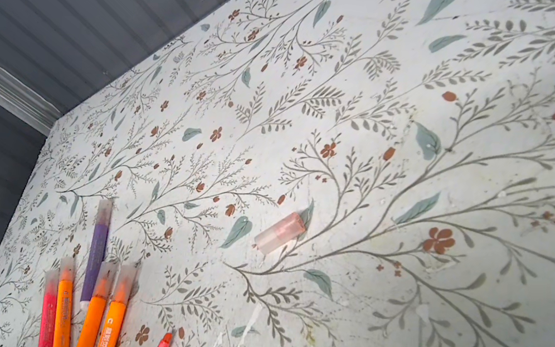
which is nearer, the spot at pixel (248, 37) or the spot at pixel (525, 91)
The spot at pixel (525, 91).
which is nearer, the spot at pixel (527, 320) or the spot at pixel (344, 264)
The spot at pixel (527, 320).
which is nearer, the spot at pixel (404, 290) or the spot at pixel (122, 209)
The spot at pixel (404, 290).
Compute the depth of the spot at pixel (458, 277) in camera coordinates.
0.209 m.
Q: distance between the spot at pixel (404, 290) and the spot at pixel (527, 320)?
0.055 m.
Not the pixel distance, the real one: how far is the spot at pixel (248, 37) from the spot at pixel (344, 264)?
0.307 m.
